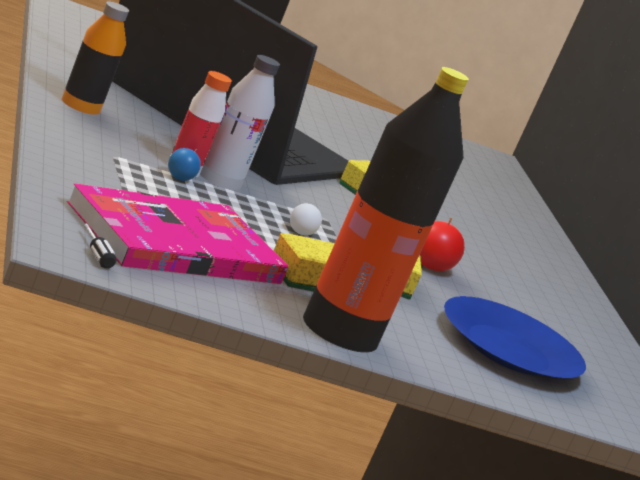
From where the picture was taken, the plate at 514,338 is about 2.08 m away.
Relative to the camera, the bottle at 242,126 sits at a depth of 2.14 m.
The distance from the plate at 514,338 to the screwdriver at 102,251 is 0.55 m.
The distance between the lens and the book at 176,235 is 1.90 m.
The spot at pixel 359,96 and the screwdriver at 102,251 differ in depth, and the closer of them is the screwdriver at 102,251.
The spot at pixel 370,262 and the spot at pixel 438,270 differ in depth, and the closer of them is the spot at pixel 370,262.
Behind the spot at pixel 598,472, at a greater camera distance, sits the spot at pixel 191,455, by 0.77 m.
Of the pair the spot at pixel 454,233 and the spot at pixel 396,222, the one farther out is the spot at pixel 454,233.
